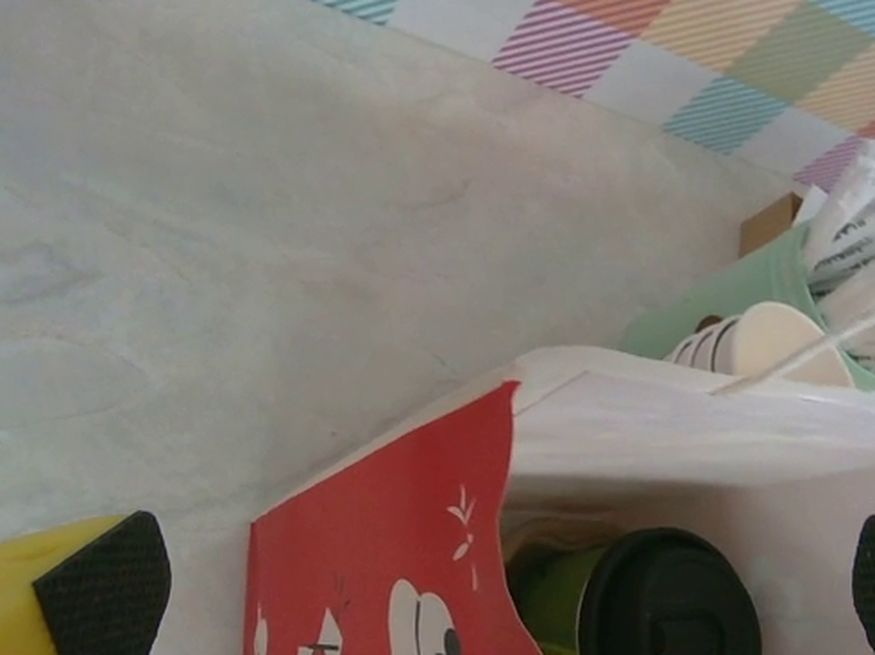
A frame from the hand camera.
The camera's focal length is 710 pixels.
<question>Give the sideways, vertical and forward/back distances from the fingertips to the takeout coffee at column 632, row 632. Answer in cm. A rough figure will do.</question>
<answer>Seen from the gripper's frame, the fingertips reach the takeout coffee at column 632, row 632 by moving 5 centimetres to the right, 17 centimetres down and 12 centimetres forward.</answer>
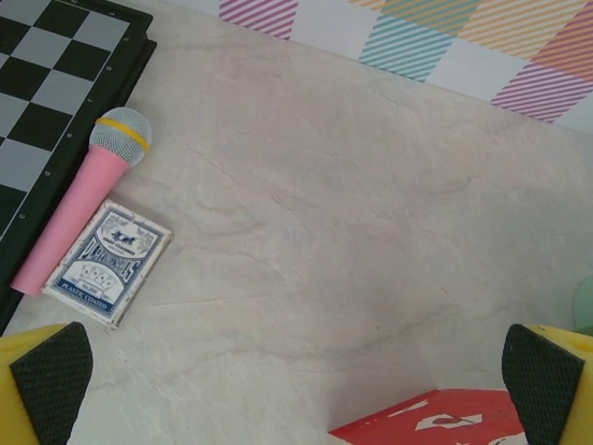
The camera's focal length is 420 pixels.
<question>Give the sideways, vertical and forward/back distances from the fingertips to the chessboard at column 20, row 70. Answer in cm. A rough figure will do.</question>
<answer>Seen from the gripper's frame, the fingertips reach the chessboard at column 20, row 70 by moving 25 centimetres to the left, 0 centimetres up and 33 centimetres forward.</answer>
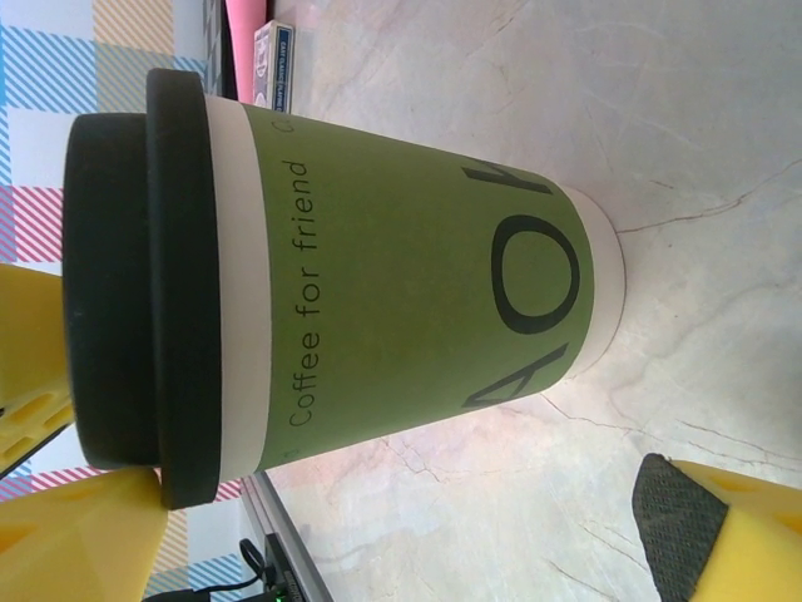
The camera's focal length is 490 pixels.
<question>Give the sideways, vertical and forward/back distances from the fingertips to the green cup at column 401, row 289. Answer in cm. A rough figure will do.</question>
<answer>Seen from the gripper's frame, the fingertips reach the green cup by moving 0 centimetres to the left, 4 centimetres up and 1 centimetre forward.</answer>
